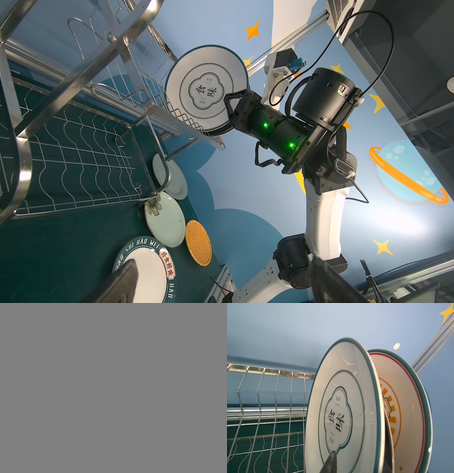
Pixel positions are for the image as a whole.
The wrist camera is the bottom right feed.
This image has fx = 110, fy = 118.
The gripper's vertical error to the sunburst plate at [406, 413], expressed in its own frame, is 1.3 cm up.
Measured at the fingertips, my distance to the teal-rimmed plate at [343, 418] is 6.4 cm.
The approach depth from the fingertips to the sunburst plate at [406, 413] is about 4.3 cm.
